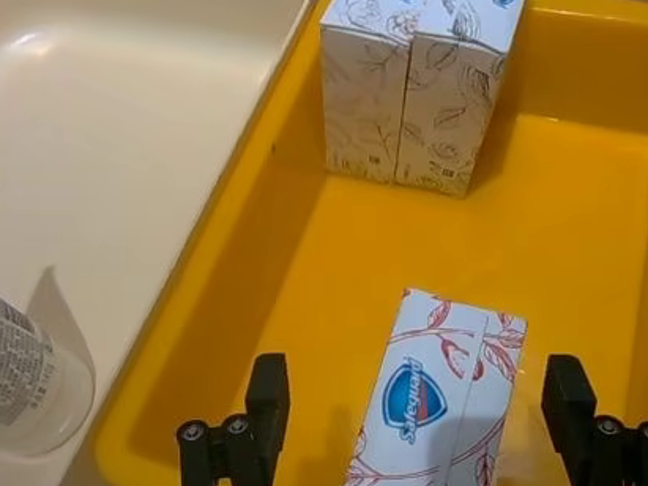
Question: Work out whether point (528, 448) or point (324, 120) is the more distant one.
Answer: Point (324, 120).

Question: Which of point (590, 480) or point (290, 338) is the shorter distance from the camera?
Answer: Point (590, 480).

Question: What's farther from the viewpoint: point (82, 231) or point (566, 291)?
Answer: Point (82, 231).

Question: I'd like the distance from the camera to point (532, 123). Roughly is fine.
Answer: About 0.32 m.

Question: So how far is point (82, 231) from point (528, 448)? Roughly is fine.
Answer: About 0.24 m.

